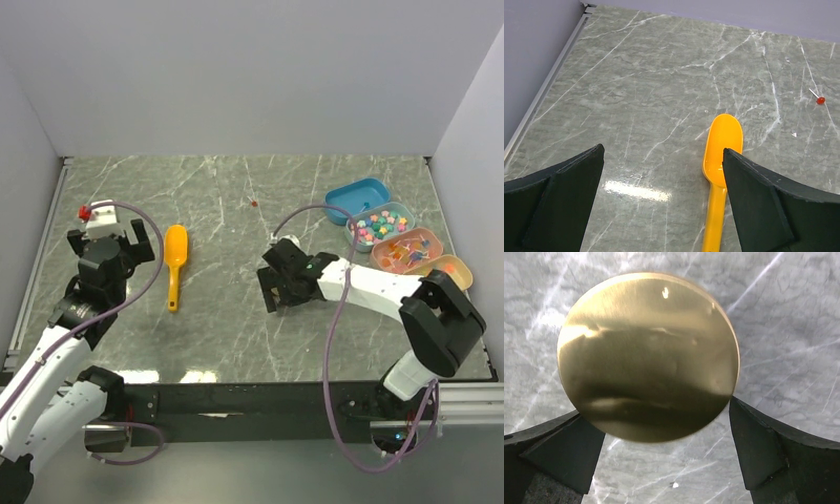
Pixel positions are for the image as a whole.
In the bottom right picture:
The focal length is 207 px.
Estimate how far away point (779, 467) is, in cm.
7.6
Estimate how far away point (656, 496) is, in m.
0.228
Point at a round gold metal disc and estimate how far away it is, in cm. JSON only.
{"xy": [649, 357], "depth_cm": 8.9}
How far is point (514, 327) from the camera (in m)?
0.150
